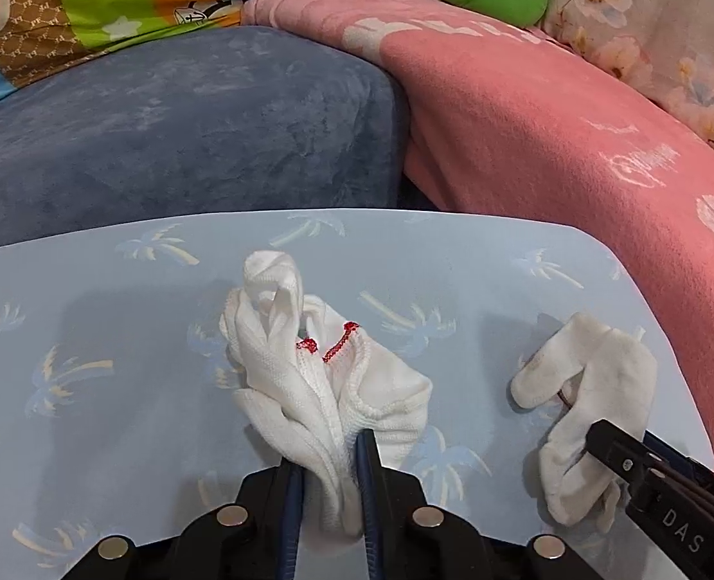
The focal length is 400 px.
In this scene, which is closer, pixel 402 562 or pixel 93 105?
pixel 402 562

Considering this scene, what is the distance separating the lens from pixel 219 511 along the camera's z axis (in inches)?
2.77

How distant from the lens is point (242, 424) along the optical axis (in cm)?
15.6

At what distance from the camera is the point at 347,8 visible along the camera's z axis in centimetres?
53.2

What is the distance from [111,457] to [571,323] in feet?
0.79

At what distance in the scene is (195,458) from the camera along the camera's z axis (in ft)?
0.47

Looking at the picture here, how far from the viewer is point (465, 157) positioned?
0.45 m

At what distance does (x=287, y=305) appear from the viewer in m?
0.12

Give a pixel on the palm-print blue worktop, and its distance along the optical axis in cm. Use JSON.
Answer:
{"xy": [3, 402], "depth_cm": 13.8}

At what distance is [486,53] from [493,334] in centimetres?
43.9

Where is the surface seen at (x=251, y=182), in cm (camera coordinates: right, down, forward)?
(-11.8, -12.5, 43.1)

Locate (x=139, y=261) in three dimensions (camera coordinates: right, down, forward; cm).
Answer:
(-12.6, -2.0, 20.6)

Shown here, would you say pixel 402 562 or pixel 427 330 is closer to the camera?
pixel 402 562

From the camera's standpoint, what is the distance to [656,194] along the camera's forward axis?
0.950ft

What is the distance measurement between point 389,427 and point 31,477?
16.5 centimetres

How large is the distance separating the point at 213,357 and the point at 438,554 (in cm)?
14.2

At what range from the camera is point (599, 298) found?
0.806ft

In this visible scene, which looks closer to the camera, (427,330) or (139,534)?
(139,534)
